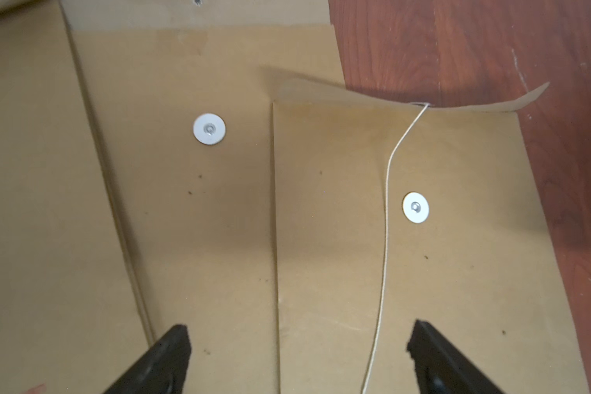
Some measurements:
The round white button located at (208,125) is approximately 2.4 cm in width.
